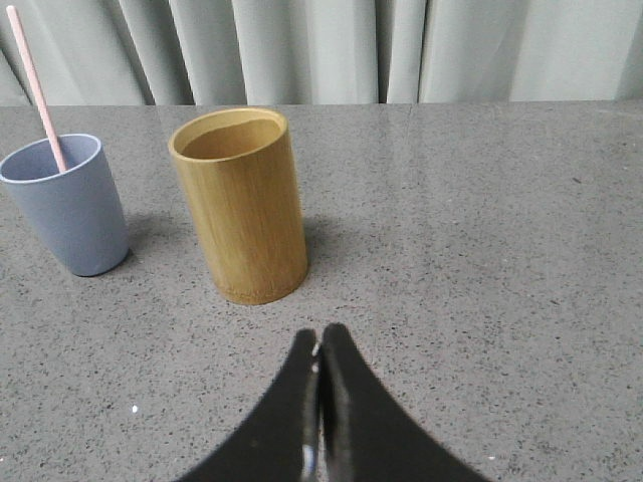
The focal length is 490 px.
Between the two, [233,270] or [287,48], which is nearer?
[233,270]

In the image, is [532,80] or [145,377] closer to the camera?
[145,377]

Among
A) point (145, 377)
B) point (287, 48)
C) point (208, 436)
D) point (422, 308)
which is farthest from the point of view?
point (287, 48)

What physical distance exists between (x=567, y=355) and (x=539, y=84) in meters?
0.435

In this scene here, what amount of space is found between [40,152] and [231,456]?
16.67 inches

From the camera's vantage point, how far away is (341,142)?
1.945ft

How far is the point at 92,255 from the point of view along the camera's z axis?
0.415m

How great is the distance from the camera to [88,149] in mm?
419

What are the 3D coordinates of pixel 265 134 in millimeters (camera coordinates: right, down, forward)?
(-39, -71, 371)

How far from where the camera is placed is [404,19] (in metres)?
0.600

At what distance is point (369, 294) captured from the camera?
0.381 meters

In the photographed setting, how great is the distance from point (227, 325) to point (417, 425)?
0.309 metres

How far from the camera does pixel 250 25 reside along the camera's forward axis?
0.650 m

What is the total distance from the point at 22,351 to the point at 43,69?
548 millimetres

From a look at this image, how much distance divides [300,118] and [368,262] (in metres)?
0.308

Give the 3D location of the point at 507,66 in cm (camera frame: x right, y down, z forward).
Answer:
(24.4, -20.9, 64.2)

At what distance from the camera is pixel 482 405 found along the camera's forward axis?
29.7 centimetres

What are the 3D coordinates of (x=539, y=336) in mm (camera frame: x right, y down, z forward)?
(148, 72, 334)

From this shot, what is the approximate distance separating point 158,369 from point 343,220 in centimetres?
20.8

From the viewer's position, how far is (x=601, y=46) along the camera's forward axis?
57.8 centimetres

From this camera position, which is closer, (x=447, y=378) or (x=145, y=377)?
(x=447, y=378)

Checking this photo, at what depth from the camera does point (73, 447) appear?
11.86 inches

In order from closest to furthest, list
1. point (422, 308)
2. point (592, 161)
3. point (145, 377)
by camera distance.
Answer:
point (145, 377) → point (422, 308) → point (592, 161)
